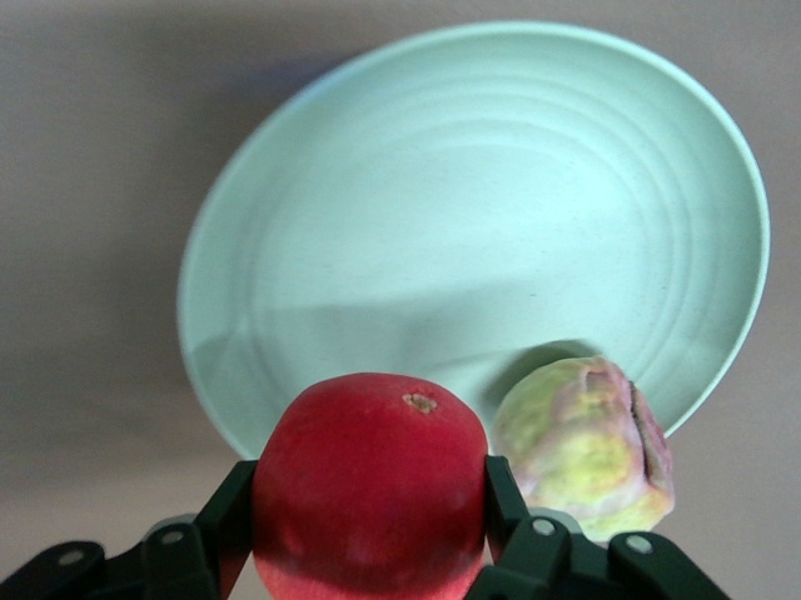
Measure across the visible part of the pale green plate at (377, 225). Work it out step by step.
Actual size ~ 20.7 cm
Edge pixels: (185, 250), (769, 219)
Size in the image = sqrt((769 - 185)**2 + (250 - 219)**2) = 585 px
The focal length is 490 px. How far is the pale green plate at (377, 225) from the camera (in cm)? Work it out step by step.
Distance from the camera = focal length * actual size / size in the image = 490 * 20.7 / 585 = 17.3 cm
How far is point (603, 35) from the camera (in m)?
0.145
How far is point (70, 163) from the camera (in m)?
0.164
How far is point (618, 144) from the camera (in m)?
0.172
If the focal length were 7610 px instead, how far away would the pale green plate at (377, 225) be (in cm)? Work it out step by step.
Distance from the camera = focal length * actual size / size in the image = 7610 * 20.7 / 585 = 269.3 cm
